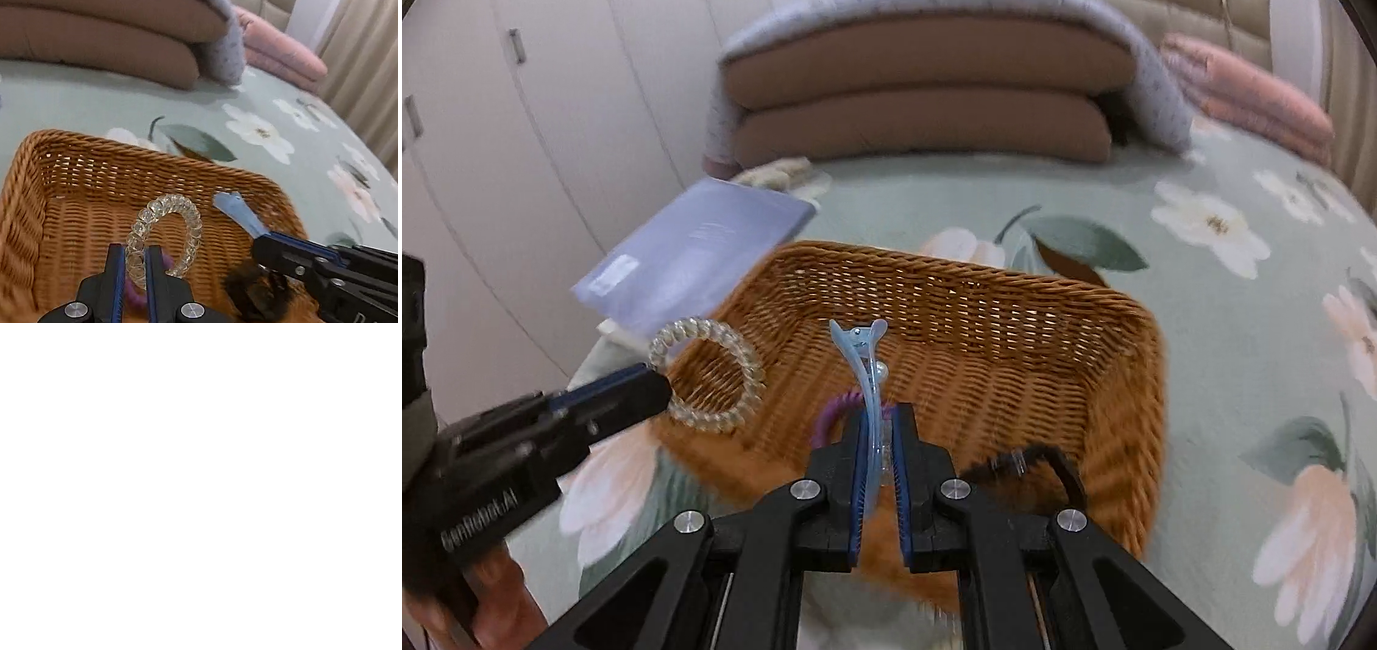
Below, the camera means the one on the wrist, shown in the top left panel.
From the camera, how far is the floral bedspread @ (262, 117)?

~29.8 in

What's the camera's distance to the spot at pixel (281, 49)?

~51.6 in

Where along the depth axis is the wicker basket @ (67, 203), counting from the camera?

~10.0 in

